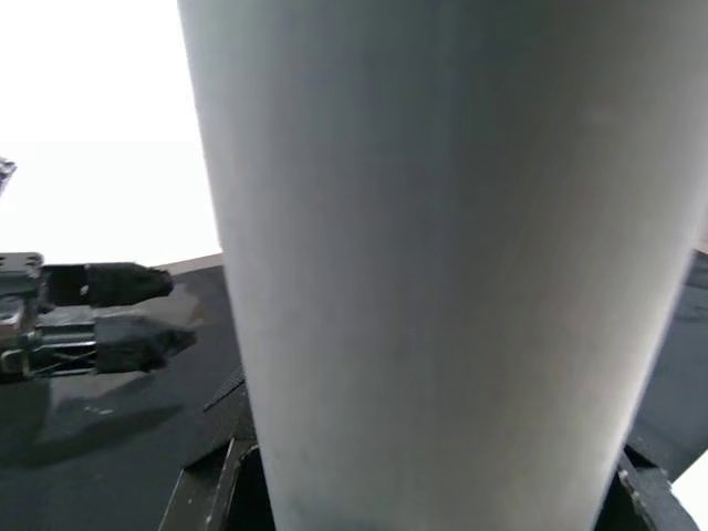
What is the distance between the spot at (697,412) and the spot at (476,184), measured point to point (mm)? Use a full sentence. A string stretched from the spot at (697,412) to the spot at (476,184) would measure 340 mm.
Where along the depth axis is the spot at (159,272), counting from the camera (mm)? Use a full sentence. The camera is separated from the spot at (159,272) by 301 mm.
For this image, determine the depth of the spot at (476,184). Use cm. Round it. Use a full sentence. The z-distance from the camera to the spot at (476,184) is 4 cm.
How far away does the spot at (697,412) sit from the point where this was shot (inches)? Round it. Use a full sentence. The z-distance from the camera to the spot at (697,412) is 11 in.
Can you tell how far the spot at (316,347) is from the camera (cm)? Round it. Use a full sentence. The spot at (316,347) sits 5 cm from the camera.
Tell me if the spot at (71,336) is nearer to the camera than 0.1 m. No
